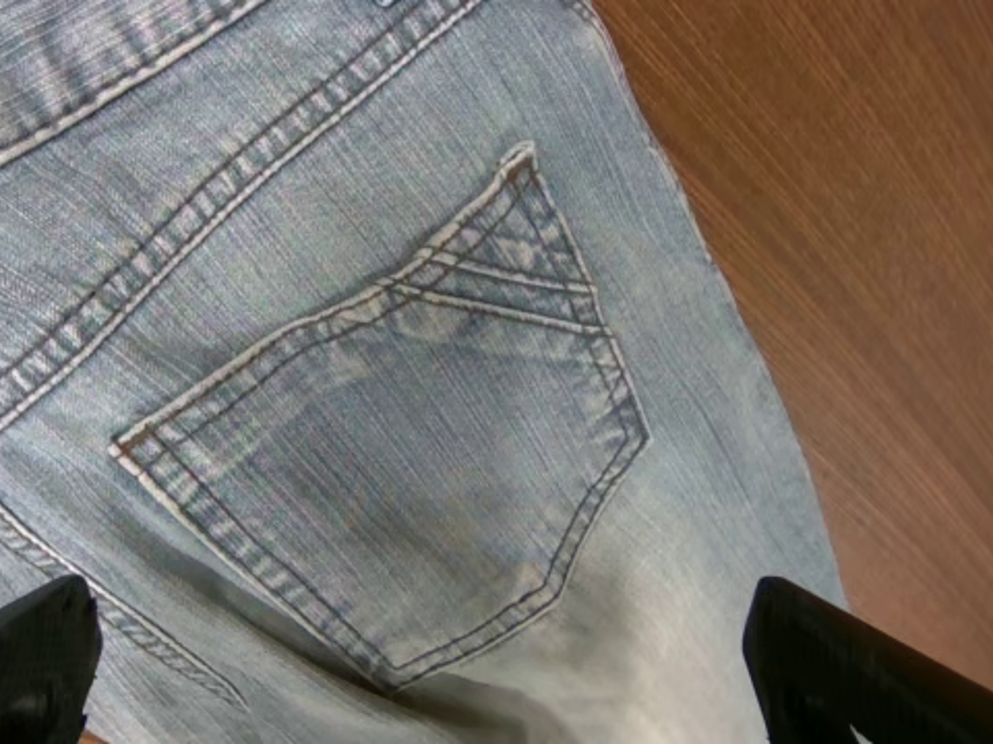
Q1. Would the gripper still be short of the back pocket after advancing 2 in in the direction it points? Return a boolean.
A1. true

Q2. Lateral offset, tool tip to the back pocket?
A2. Just about 0.5 in left.

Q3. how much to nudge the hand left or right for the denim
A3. Should be 1.9 in left.

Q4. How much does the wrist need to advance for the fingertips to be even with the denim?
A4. 4.3 in forward.

